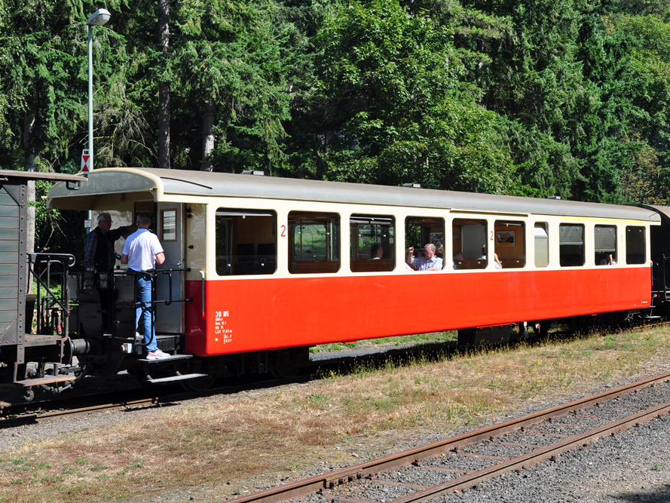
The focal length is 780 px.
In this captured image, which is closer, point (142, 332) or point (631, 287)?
point (142, 332)

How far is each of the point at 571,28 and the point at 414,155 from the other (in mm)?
16987

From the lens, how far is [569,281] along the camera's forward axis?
599 inches

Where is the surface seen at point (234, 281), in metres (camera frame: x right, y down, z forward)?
(-1.23, 0.37, 9.60)

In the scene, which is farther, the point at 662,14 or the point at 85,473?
the point at 662,14

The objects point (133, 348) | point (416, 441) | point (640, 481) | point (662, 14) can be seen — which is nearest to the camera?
point (640, 481)

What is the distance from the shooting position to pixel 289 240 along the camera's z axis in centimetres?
1012

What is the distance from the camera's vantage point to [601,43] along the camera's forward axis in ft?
127

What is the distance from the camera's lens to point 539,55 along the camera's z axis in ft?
109

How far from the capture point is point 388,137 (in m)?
22.2

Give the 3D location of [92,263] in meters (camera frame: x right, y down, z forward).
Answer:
(-3.08, 0.15, 9.97)

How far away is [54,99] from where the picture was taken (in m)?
23.6

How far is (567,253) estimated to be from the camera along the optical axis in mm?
15082

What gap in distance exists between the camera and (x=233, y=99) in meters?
26.9

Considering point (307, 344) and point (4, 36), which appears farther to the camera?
point (4, 36)

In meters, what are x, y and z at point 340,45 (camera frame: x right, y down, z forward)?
(0.16, -6.00, 22.79)

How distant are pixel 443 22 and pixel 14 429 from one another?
23815 mm

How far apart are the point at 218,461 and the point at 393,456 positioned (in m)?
1.57

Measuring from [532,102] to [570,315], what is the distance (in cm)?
1887

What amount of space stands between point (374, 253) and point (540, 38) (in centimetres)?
2507

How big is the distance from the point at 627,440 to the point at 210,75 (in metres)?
20.6

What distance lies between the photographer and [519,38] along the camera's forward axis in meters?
31.7

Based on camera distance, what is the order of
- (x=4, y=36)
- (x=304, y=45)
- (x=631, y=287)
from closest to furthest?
(x=631, y=287)
(x=4, y=36)
(x=304, y=45)
